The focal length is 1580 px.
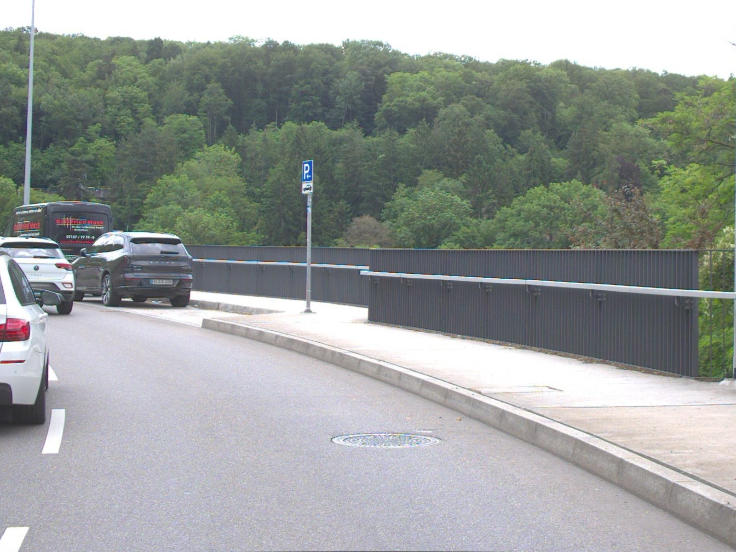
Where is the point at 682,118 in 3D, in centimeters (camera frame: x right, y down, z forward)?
(480, -238, 2405)

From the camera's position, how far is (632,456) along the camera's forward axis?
1025 centimetres

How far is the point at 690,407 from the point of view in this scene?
13.2 metres

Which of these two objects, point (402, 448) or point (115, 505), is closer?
point (115, 505)

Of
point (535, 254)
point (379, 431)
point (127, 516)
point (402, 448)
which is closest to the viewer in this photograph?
point (127, 516)

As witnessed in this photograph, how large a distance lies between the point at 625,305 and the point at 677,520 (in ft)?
30.6

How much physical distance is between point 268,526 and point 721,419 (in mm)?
4898

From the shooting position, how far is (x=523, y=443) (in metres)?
12.4

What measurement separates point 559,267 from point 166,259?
56.8 ft

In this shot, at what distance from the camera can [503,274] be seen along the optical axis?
887 inches

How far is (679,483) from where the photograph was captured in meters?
9.11

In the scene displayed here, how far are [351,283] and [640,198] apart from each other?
11.7 meters

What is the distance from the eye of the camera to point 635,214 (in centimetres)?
2532

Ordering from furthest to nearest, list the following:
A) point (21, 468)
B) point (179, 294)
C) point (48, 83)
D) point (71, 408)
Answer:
point (48, 83)
point (179, 294)
point (71, 408)
point (21, 468)

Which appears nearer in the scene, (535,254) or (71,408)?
(71,408)

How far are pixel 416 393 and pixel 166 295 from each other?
21387 millimetres

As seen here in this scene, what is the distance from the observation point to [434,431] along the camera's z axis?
13.0 m

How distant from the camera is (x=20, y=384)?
11640 millimetres

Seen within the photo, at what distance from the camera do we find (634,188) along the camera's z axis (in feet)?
85.4

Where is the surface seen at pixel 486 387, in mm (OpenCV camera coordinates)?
(1147, 1074, 15259)

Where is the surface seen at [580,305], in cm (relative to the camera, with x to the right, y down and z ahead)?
(262, 36, 1941)

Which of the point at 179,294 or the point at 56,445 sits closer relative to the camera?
the point at 56,445

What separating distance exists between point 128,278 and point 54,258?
5.20 meters
